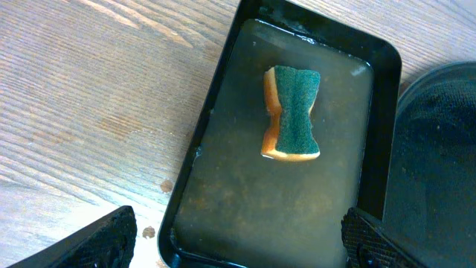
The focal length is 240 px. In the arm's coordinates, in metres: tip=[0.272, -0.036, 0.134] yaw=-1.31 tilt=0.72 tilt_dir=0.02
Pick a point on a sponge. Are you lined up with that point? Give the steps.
Sponge: pixel (291, 84)
Going straight down, the gripper lands at: (209, 204)
Error right in the image ≈ 0.074 m
Error up in the image ≈ 0.116 m
Image right, in the arm's axes = (cos(yaw), sin(yaw)) = (cos(-1.31), sin(-1.31)) = (0.258, -0.966)
Image up, in the arm's axes = (-sin(yaw), cos(yaw)) = (0.966, 0.258)
Move = error right × image right + error up × image up = 0.074 × (0.258, -0.966) + 0.116 × (0.966, 0.258) = (0.131, -0.042) m
New position = tip + move = (0.272, -0.036) + (0.131, -0.042) = (0.403, -0.078) m
Distance to move = √(0.131² + (-0.042)²) = 0.138 m
Lined up (within 0.02 m)? 0.138 ≥ 0.02, so no
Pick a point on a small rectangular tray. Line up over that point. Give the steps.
Small rectangular tray: pixel (278, 14)
Going straight down, the gripper lands at: (209, 204)
Error right in the image ≈ 0.066 m
Error up in the image ≈ 0.202 m
Image right, in the arm's axes = (cos(yaw), sin(yaw)) = (cos(-1.31), sin(-1.31)) = (0.258, -0.966)
Image up, in the arm's axes = (-sin(yaw), cos(yaw)) = (0.966, 0.258)
Move = error right × image right + error up × image up = 0.066 × (0.258, -0.966) + 0.202 × (0.966, 0.258) = (0.212, -0.012) m
New position = tip + move = (0.272, -0.036) + (0.212, -0.012) = (0.484, -0.048) m
Distance to move = √(0.212² + (-0.012)²) = 0.212 m
Already lined up (within 0.02 m)? 0.212 ≥ 0.02, so no
